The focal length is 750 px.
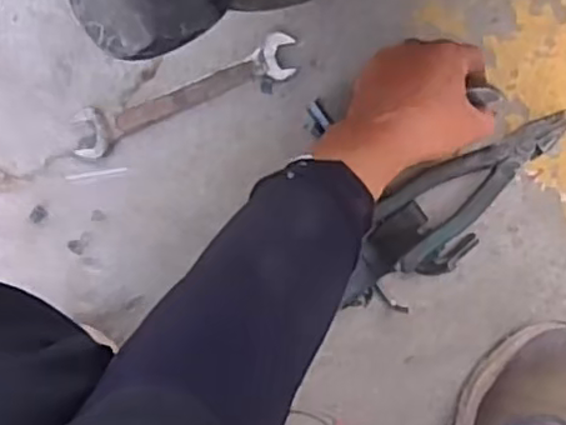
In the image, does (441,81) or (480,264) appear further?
(480,264)

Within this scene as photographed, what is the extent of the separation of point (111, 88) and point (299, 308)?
33.3cm

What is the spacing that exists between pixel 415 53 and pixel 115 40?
0.213m

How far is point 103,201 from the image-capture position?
0.614m

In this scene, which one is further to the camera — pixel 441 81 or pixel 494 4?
pixel 494 4

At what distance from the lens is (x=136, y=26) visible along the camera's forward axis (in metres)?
0.405

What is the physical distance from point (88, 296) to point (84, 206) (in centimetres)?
7.9

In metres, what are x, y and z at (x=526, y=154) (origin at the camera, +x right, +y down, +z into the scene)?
(0.195, -0.046, 0.606)

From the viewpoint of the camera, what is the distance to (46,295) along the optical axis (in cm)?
62.5

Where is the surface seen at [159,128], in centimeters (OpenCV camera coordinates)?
(-10.1, -6.9, 60.5)

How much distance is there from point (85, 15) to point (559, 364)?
1.434 feet

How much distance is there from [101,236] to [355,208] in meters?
0.288

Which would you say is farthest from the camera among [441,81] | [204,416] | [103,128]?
[103,128]

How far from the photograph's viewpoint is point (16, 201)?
610 millimetres

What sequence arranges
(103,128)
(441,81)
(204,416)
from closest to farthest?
1. (204,416)
2. (441,81)
3. (103,128)

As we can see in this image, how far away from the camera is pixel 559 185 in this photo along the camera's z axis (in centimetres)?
63.2

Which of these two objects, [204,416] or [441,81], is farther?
[441,81]

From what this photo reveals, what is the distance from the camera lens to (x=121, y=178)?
1.998ft

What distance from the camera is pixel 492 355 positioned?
2.104ft

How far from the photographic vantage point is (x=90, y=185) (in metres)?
0.613

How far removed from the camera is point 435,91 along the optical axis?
50.6 centimetres

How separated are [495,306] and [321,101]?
9.05 inches

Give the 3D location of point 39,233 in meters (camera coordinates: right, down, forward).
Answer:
(-0.203, 0.017, 0.615)
